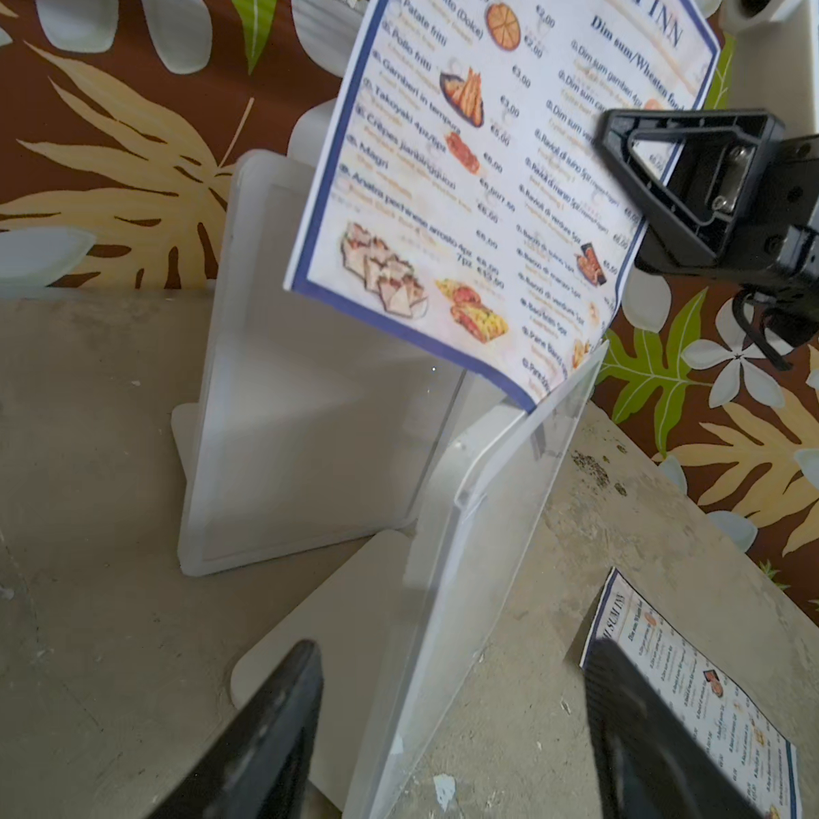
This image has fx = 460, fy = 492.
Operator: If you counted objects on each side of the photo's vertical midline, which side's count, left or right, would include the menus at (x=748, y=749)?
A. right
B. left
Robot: A
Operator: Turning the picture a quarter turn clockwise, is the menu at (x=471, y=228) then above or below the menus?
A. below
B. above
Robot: B
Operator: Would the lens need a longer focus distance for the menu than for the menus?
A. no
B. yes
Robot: A
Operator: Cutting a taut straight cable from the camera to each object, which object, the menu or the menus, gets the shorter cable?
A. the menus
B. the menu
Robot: B
